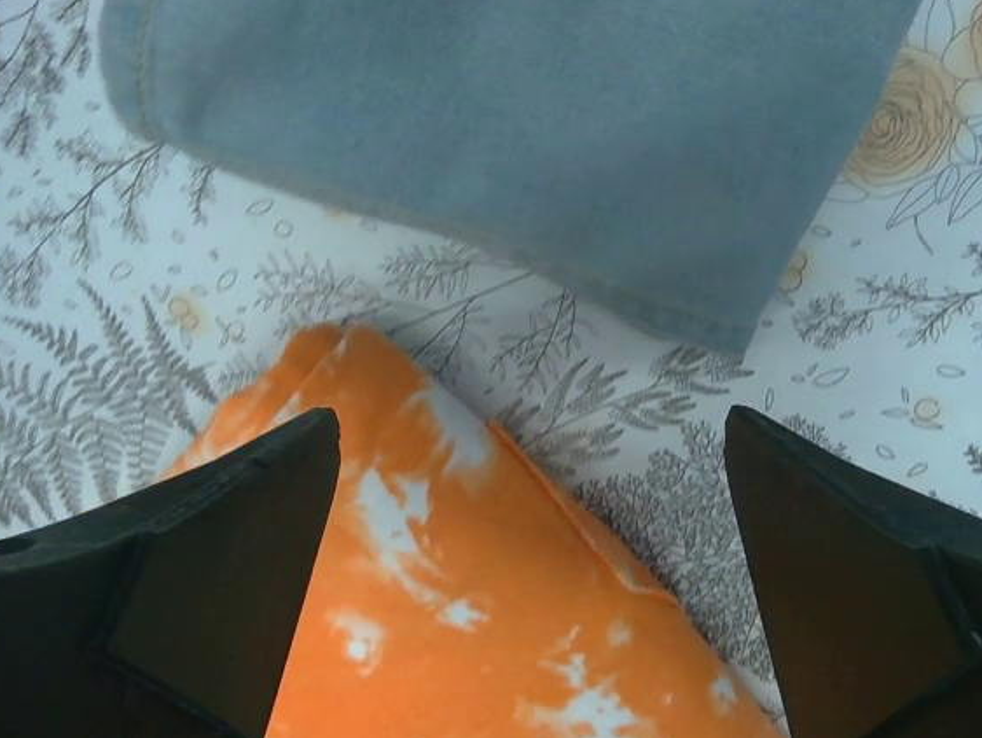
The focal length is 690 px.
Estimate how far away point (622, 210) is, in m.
0.190
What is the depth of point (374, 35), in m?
0.180
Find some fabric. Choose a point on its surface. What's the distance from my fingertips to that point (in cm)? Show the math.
Where the fingertips would meet: pixel (530, 425), depth ≈ 14.9 cm
Fabric: pixel (561, 91), depth ≈ 18.4 cm
Forward = object depth − fingertip depth = 18.4 − 14.9 = 3.5 cm
Right of the fingertips ≈ 0.8 cm
Down from the fingertips ≈ -8.5 cm
Total distance = √(forward² + right² + down²) = √(3.5² + 0.8² + (-8.5)²) = 9.2 cm
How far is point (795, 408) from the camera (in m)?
0.229
